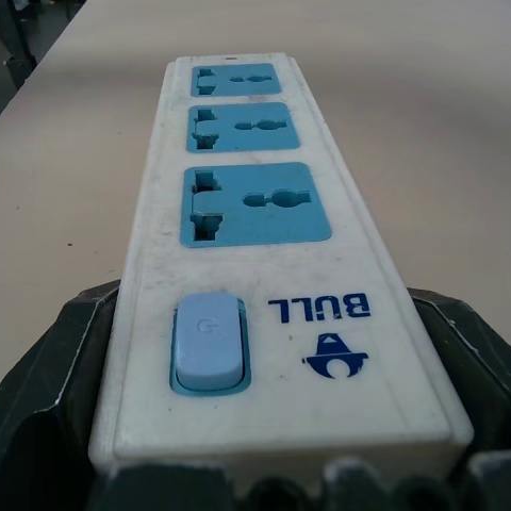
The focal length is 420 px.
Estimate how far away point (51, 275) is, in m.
0.14
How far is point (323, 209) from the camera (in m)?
0.09
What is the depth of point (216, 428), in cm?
6.0
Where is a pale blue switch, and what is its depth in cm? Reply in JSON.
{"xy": [208, 343], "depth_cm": 6.5}
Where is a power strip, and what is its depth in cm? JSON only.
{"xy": [272, 351], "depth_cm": 6.8}
